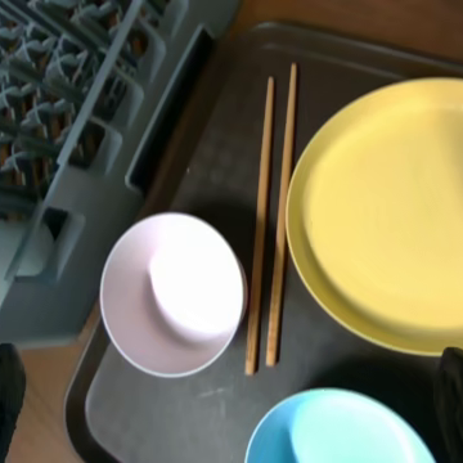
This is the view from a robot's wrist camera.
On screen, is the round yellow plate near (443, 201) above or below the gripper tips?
Above
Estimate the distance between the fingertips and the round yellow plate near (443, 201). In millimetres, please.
254 millimetres
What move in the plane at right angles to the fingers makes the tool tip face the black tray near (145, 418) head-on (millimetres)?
Left: 68 millimetres; down: 223 millimetres
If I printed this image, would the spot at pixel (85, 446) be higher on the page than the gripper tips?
No
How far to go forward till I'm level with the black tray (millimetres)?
184 millimetres
